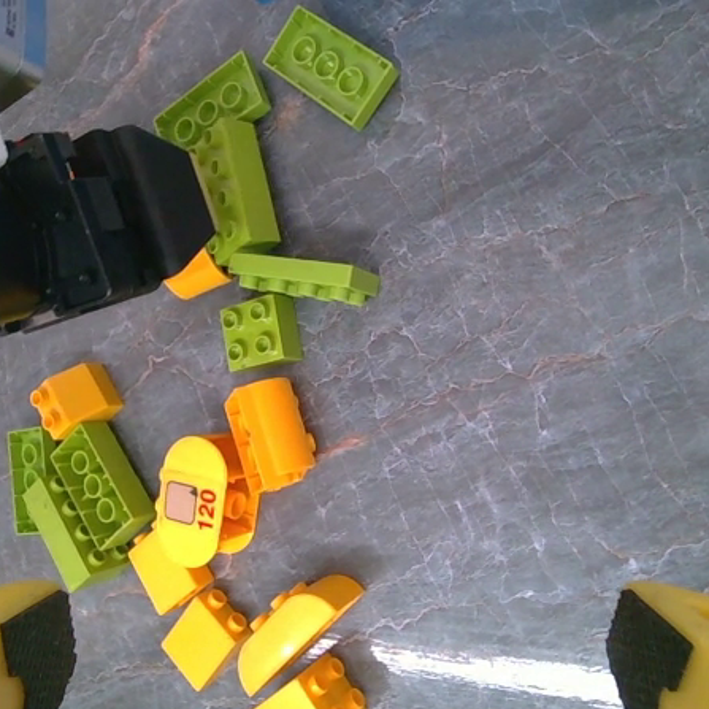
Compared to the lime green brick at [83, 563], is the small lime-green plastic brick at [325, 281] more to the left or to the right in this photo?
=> right
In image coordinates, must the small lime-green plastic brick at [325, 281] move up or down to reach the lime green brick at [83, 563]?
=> down
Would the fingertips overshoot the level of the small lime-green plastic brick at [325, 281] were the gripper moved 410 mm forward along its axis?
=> yes
